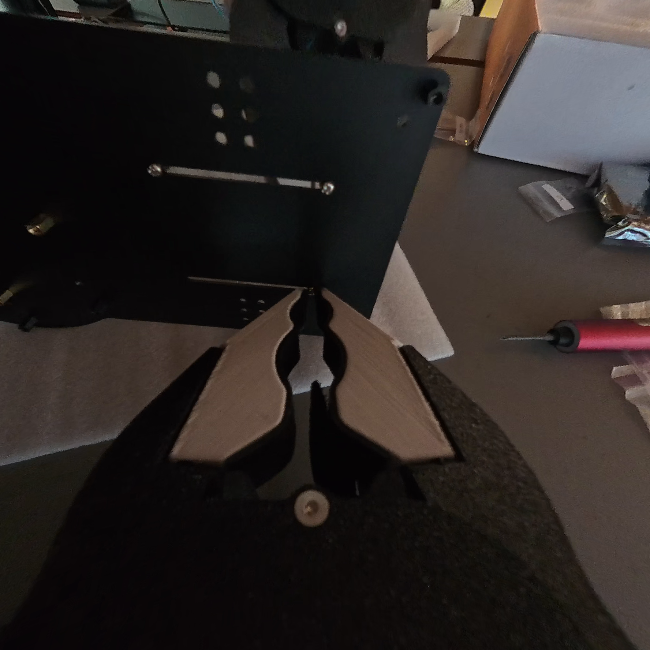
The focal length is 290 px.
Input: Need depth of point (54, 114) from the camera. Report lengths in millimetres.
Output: 94 millimeters.
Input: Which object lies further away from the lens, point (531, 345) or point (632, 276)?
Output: Point (632, 276).
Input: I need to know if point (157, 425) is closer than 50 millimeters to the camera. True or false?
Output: False.
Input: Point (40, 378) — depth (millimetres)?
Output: 163 millimeters.
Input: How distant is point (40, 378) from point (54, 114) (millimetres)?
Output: 143 millimeters.
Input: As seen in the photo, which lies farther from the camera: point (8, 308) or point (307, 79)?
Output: Point (8, 308).
